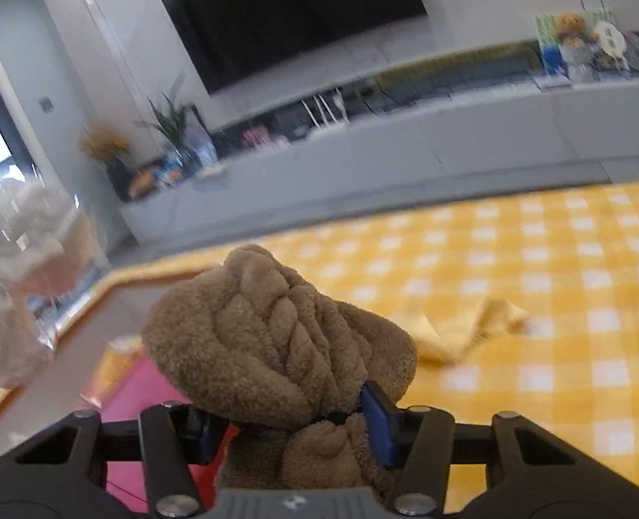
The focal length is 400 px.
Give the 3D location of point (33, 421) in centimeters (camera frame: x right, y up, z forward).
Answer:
(-29.7, -16.3, 31.8)

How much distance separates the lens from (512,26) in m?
1.307

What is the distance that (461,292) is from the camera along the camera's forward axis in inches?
13.52

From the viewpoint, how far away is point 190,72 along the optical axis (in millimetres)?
1946

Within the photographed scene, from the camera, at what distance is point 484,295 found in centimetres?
32.6

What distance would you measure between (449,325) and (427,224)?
6.66 inches

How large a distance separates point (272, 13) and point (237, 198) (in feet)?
3.100

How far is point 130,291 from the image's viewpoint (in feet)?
1.432

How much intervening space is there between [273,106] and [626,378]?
6.456 ft

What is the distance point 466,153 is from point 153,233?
1.906 metres

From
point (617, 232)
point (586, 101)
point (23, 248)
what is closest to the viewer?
point (23, 248)

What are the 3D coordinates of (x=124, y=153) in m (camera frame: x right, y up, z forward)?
(-1.278, 0.726, 2.406)

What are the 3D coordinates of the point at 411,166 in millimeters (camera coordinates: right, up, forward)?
(377, 384, 1601)

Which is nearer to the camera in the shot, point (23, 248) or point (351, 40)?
point (23, 248)

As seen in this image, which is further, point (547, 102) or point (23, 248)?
point (547, 102)

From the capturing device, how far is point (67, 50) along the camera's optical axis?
2.100 meters

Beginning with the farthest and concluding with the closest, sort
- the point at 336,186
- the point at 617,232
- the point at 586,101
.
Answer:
the point at 336,186
the point at 586,101
the point at 617,232

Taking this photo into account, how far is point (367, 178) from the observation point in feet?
5.609

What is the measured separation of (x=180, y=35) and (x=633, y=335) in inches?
84.42

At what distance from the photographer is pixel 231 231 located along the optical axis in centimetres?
198.6

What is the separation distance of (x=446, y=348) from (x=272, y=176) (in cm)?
168.0

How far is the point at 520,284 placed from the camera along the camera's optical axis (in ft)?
1.039
